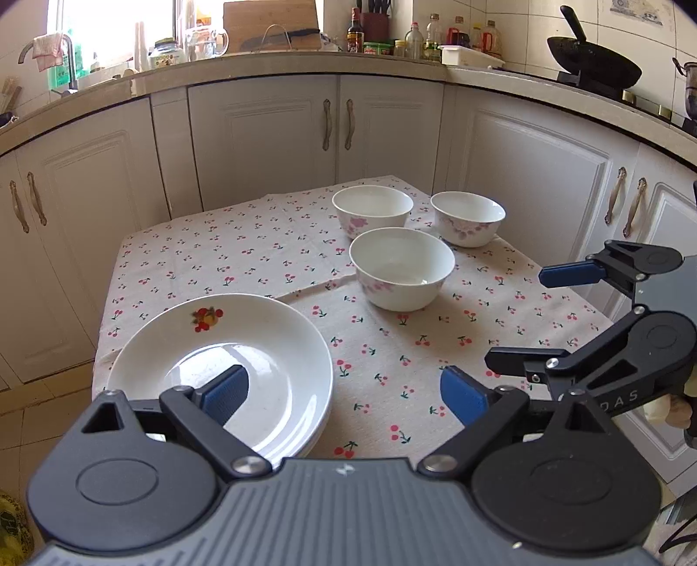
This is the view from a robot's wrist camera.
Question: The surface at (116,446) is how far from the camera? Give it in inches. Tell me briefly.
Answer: The depth of the surface at (116,446) is 2.1in.

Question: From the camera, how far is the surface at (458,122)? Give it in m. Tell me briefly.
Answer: From the viewpoint of this photo, the surface at (458,122) is 0.879m away.

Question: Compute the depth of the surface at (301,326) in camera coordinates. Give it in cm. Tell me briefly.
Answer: The z-distance from the camera to the surface at (301,326) is 26.7cm.

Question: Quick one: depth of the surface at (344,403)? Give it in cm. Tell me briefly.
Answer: Seen from the camera, the surface at (344,403) lies at a depth of 25.2cm.

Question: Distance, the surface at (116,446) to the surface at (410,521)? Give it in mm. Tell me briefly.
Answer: Measured in 3D, the distance from the surface at (116,446) to the surface at (410,521) is 63mm.

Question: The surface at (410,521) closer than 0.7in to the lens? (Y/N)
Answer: N

